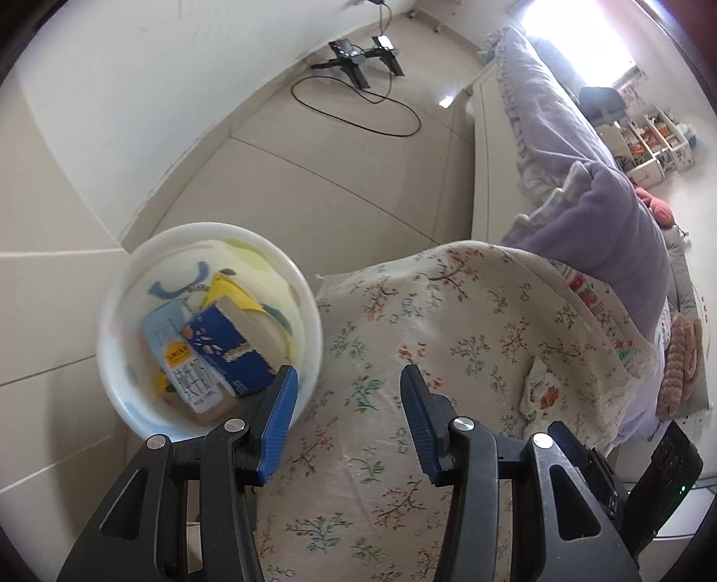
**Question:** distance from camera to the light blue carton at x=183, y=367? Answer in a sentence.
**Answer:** Seen from the camera, the light blue carton at x=183, y=367 lies at a depth of 8.7 inches.

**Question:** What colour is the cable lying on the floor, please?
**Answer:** The cable is black.

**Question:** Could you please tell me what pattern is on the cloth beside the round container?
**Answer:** It has small sprigs of flowers and leaves scattered over it.

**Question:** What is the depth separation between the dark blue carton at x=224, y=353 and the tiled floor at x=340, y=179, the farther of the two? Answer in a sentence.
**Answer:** Along the optical axis, the tiled floor at x=340, y=179 lies beyond the dark blue carton at x=224, y=353 by 16.7 inches.

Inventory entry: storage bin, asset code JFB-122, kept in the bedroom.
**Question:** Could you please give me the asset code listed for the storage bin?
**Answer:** JFB-122

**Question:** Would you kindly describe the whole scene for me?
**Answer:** The view looks down into a room where a round container holding some packaging sits on the floor near a wall. Beside it are a patterned cloth and a bed with soft bedding, and a bright window is in the background. Dark gripper fingers reach in from the bottom edge, and a cable lies on the floor further back.

